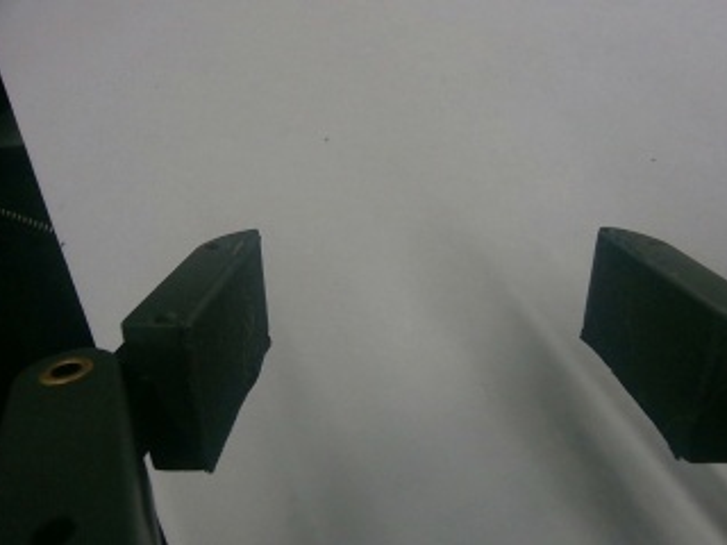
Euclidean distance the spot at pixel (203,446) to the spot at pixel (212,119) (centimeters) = 16.6
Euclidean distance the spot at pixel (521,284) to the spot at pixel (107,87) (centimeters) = 21.3
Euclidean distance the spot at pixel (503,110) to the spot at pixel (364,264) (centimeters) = 7.2
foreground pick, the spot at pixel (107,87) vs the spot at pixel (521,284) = spot at pixel (521,284)
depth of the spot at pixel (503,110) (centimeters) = 16.8
